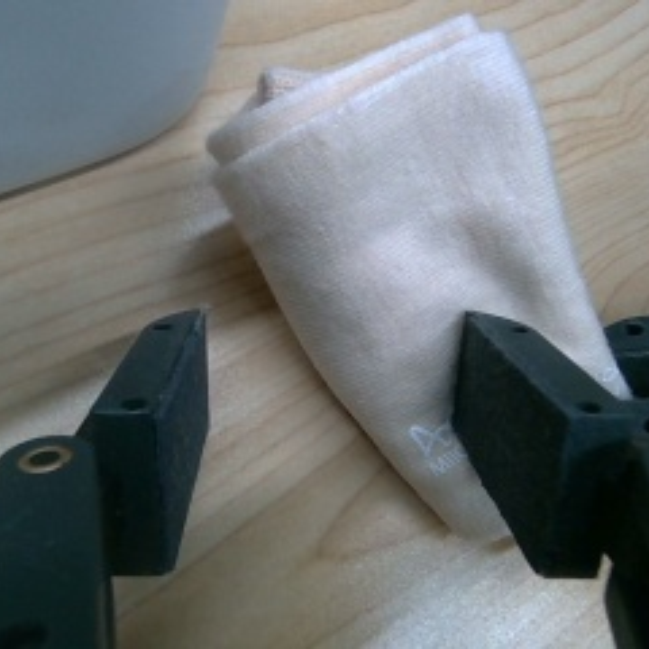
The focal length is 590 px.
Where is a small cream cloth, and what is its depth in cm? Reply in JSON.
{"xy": [385, 177], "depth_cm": 9.5}
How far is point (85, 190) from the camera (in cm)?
12.2
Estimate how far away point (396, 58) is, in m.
0.09
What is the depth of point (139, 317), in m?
0.11
